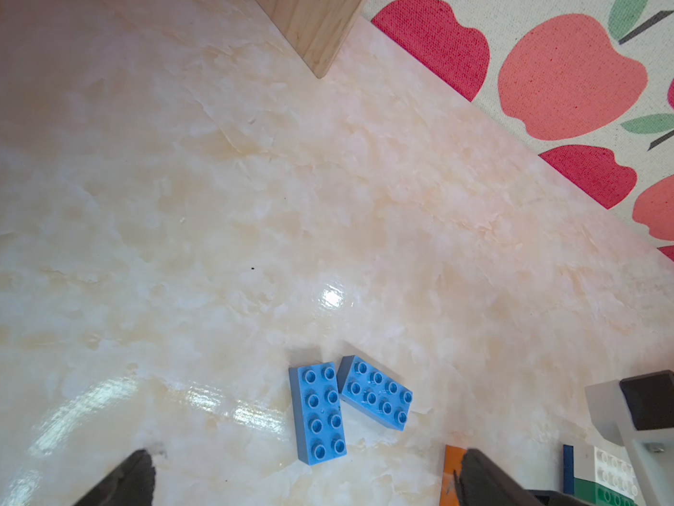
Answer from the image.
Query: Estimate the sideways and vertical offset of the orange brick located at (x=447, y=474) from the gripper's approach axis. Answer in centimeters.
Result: 12.4 right, 18.7 down
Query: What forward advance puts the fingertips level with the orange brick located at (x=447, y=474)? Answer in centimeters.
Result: 12.2
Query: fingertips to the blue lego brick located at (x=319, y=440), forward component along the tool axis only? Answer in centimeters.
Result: 9.6
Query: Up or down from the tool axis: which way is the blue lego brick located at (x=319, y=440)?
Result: down
